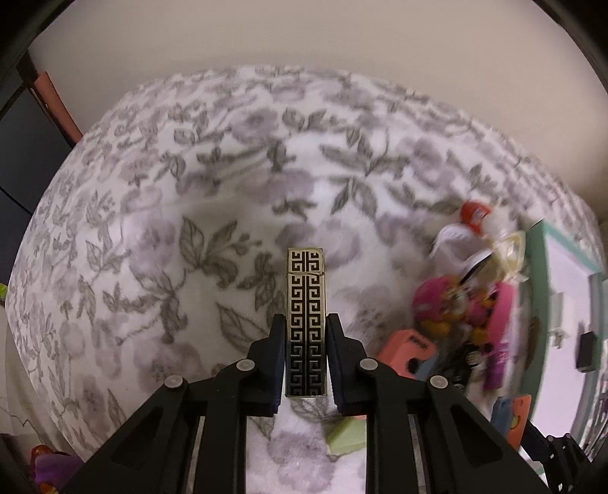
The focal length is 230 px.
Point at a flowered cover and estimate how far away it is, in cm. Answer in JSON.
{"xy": [148, 269], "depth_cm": 18.3}
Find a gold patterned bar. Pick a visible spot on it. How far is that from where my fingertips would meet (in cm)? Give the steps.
Where the fingertips would meet: at (302, 322), depth ≈ 13.1 cm
Gold patterned bar: at (304, 355), depth ≈ 10.7 cm
Ahead = object depth − fingertip depth = 10.7 − 13.1 = -2.4 cm
Right of the fingertips ≈ 0.1 cm
Down from the fingertips ≈ 1.1 cm
Total distance = √(ahead² + right² + down²) = √((-2.4)² + 0.1² + 1.1²) = 2.6 cm
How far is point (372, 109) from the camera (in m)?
0.251
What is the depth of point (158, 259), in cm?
18.6
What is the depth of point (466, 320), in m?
0.132
